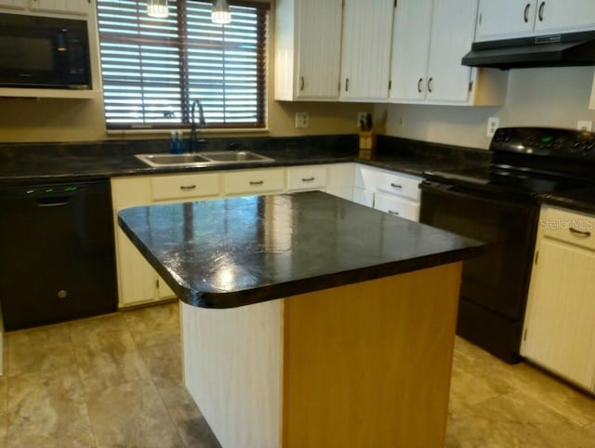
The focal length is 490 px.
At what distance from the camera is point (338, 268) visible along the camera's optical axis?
1272mm

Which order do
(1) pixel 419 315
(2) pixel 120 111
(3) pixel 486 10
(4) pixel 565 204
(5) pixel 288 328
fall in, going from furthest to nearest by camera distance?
1. (2) pixel 120 111
2. (3) pixel 486 10
3. (4) pixel 565 204
4. (1) pixel 419 315
5. (5) pixel 288 328

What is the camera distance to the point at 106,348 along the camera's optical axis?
2.68 meters

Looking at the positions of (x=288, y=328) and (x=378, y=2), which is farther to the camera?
(x=378, y=2)

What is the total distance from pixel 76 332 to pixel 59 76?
146cm

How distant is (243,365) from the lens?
1.55 m

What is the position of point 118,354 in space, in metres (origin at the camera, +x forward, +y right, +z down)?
(2.62, -0.96, 0.70)

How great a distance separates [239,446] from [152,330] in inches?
54.9

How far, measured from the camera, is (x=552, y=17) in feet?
8.15

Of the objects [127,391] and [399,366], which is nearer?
[399,366]

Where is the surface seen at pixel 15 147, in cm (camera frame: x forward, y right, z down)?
(308, -177, -48)

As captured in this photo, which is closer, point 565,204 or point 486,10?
point 565,204

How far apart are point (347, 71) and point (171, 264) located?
2857 mm

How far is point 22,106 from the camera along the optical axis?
10.1 ft

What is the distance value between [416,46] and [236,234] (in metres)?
2.35

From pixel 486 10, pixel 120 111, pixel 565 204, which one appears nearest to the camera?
pixel 565 204

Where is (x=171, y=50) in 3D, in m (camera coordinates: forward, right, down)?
(3.48, -0.89, -1.23)

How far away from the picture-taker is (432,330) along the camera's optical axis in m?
1.58

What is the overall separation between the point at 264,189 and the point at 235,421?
192cm

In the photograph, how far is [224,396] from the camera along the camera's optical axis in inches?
68.5

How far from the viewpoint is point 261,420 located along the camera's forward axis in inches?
57.7

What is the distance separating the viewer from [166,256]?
4.40 feet

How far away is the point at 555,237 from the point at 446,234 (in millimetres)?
1055
